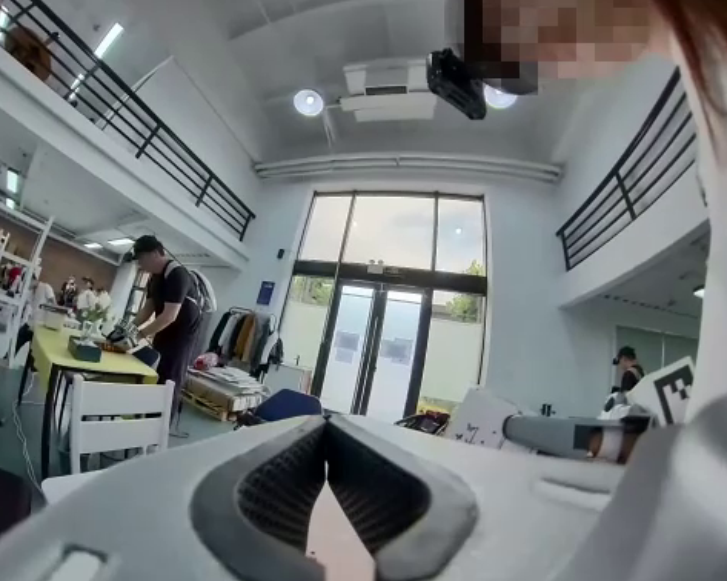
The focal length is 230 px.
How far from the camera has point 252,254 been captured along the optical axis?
4.33 meters

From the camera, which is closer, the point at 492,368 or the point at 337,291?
the point at 492,368

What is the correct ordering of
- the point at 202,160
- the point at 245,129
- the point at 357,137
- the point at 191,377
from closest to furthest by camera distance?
the point at 191,377
the point at 202,160
the point at 245,129
the point at 357,137

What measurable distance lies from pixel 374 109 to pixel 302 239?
9.014 ft

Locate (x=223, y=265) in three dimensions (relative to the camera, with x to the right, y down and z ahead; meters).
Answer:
(-2.821, -0.553, 4.186)

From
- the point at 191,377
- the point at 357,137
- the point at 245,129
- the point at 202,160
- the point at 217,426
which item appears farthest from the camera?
the point at 357,137

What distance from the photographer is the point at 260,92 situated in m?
3.79

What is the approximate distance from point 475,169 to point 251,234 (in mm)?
4540

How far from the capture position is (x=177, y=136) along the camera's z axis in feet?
8.59

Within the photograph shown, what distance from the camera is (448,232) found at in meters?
4.14

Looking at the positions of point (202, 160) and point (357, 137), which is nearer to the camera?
point (202, 160)

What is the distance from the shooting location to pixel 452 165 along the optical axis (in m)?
3.86

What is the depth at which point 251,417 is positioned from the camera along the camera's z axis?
3.723ft

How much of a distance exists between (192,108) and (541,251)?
6.41 meters

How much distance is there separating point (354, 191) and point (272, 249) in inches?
82.78

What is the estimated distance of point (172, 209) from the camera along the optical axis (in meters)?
2.59

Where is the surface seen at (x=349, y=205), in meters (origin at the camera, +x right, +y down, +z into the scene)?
(-0.261, -1.786, 4.715)

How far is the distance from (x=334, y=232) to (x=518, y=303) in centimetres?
349.3

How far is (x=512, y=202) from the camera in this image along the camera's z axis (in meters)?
3.91

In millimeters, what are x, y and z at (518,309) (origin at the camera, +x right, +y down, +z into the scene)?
(2429, 271, 3355)

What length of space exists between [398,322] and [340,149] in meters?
3.76

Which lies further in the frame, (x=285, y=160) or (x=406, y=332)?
(x=285, y=160)

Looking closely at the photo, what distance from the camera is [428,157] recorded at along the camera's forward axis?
389.7cm
